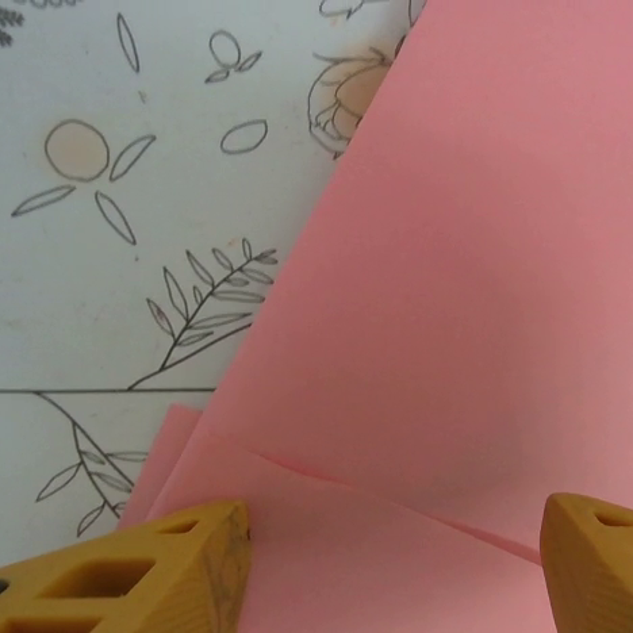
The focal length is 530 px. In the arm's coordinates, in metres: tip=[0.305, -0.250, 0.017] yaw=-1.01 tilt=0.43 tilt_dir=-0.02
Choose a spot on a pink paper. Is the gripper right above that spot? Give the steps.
Pink paper: at (352, 571)
Spot straight below the gripper: (385, 506)
Error right in the image ≈ -0.007 m
Error up in the image ≈ -0.012 m
Image right, in the arm's axes = (cos(yaw), sin(yaw)) = (cos(-1.01), sin(-1.01)) = (0.532, -0.847)
Image up, in the arm's axes = (-sin(yaw), cos(yaw)) = (0.847, 0.532)
Move = error right · image right + error up · image up = -0.007 · (0.532, -0.847) + (-0.012) · (0.847, 0.532) = (-0.014, 0.000) m
New position = tip + move = (0.305, -0.250) + (-0.014, 0.000) = (0.291, -0.250) m
Length of the move = √((-0.014)² + 0.000²) = 0.014 m
Lined up (within 0.02 m)? 0.014 < 0.02, so yes
